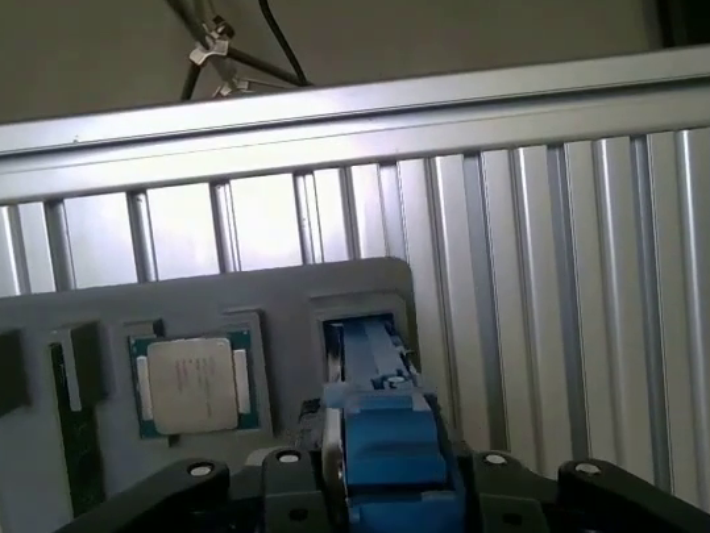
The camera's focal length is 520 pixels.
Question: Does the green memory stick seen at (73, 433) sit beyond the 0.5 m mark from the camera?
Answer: No

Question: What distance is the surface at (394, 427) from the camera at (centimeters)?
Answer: The camera is 11.3 cm from the surface at (394, 427).

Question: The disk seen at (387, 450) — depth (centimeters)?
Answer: 10.8 cm.

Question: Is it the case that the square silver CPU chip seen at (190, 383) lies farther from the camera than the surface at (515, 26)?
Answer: No

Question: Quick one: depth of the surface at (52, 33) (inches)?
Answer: 40.3 in.

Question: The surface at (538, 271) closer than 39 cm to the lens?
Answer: Yes

